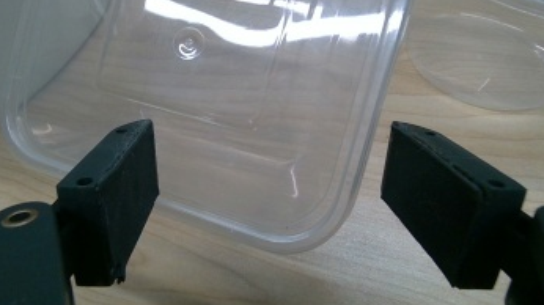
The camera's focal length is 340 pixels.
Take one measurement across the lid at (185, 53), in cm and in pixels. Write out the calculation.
Real span ≈ 18.2 cm
Edges: (23, 10), (377, 105)
Span in pixels = √((377 - 23)² + (105 - 10)²) = 367 px
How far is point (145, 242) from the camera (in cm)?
13.5
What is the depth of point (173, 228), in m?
0.138
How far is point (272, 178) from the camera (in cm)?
15.3
